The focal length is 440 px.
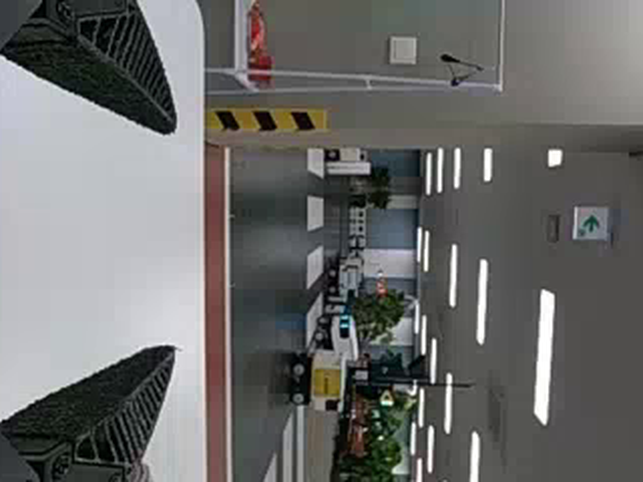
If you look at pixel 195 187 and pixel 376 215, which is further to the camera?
pixel 376 215

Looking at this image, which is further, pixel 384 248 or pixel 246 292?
pixel 384 248

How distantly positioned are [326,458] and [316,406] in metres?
3.60

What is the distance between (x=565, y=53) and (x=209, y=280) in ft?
7.99

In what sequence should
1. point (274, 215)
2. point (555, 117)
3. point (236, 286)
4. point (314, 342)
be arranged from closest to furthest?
point (555, 117) < point (236, 286) < point (274, 215) < point (314, 342)

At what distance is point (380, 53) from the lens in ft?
6.73

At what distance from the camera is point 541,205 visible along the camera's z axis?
419.9cm

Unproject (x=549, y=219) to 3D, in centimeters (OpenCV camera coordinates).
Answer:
(211.9, -19.5, 390.6)

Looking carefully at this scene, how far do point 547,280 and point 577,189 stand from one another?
993mm

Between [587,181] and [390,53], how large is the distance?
85.16 inches

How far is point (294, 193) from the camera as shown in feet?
19.02

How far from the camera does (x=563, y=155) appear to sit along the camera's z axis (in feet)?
12.10

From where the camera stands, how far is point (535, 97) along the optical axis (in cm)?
196.4

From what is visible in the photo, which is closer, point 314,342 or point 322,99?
point 322,99

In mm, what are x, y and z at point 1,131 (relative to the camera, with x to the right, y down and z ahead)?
(-214, -73, 301)

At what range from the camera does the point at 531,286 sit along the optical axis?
441.0cm

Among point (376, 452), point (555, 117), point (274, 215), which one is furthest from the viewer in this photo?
point (376, 452)

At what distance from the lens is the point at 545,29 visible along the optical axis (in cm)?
194.1

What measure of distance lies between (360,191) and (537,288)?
7084mm

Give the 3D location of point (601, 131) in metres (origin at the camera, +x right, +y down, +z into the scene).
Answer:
(1.402, -0.548, 2.078)

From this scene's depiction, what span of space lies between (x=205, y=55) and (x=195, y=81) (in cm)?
172.1

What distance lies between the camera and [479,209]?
676.7 cm

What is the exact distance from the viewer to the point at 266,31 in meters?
2.12
